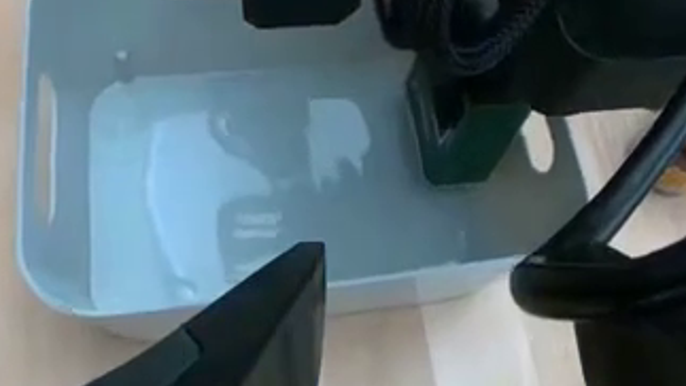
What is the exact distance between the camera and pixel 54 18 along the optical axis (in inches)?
10.48

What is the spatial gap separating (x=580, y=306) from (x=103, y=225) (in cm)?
24.9

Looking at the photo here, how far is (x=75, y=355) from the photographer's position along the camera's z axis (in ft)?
0.923

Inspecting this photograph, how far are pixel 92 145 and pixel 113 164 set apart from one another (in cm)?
1.4

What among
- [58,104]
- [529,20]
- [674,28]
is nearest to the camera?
[674,28]

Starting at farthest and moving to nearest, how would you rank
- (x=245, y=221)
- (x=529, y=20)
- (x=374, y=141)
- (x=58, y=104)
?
(x=374, y=141) → (x=245, y=221) → (x=58, y=104) → (x=529, y=20)

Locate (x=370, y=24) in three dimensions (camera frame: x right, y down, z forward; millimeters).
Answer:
(14, -82, 327)

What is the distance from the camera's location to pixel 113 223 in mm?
302

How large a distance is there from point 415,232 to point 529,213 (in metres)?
0.055

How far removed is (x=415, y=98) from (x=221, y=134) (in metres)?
0.092

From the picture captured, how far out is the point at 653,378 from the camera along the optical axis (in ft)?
0.253

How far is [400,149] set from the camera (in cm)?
33.5

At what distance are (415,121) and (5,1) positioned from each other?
0.207 meters

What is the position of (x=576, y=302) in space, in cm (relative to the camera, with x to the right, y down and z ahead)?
(3.2, 1.5, 9.3)

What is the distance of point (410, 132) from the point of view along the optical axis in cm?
34.0

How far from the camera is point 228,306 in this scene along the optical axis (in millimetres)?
81

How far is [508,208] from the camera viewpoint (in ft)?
1.008

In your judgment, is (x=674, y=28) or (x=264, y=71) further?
(x=264, y=71)

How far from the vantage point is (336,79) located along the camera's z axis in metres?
0.346

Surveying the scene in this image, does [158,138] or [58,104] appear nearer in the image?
[58,104]

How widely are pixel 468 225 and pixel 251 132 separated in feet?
0.366

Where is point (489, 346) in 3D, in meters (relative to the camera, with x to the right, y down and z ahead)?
(0.065, 0.068, 0.306)
